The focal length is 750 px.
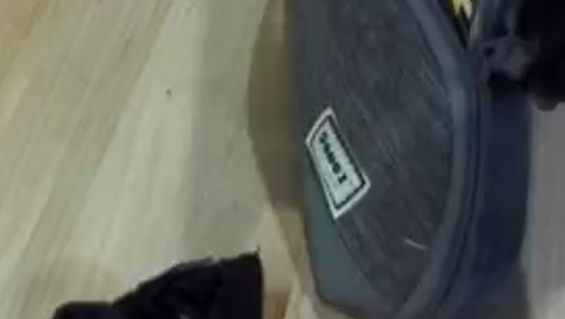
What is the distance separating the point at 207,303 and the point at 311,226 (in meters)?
0.148

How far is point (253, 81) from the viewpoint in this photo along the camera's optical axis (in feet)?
1.148

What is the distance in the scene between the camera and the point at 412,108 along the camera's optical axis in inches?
9.75

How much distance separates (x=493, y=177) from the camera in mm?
245

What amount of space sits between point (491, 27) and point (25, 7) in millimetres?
224

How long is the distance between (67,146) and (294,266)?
11.0 cm

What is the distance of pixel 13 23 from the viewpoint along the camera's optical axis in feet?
1.169

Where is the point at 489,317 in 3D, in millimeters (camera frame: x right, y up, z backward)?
(81, -62, -294)

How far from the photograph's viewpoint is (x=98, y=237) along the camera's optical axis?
0.298 metres

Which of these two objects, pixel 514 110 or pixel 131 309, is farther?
pixel 514 110

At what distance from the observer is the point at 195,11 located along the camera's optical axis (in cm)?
37.2

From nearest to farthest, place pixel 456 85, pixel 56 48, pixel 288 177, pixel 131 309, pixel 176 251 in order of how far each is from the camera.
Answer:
pixel 131 309 → pixel 456 85 → pixel 176 251 → pixel 288 177 → pixel 56 48

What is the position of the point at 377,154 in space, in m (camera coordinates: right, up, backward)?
(0.033, 0.002, -0.260)

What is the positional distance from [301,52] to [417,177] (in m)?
0.088

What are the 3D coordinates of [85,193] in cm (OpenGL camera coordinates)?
(-8.1, -1.4, -30.8)

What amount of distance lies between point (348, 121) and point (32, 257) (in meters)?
0.133

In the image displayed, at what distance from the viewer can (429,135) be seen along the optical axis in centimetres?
24.2

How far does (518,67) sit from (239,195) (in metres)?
0.126

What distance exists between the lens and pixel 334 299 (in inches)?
11.18

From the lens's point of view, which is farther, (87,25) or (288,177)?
(87,25)

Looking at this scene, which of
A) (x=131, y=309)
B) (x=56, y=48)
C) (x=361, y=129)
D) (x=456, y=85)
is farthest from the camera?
(x=56, y=48)

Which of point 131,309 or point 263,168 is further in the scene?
point 263,168

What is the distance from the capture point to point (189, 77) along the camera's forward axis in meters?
0.348
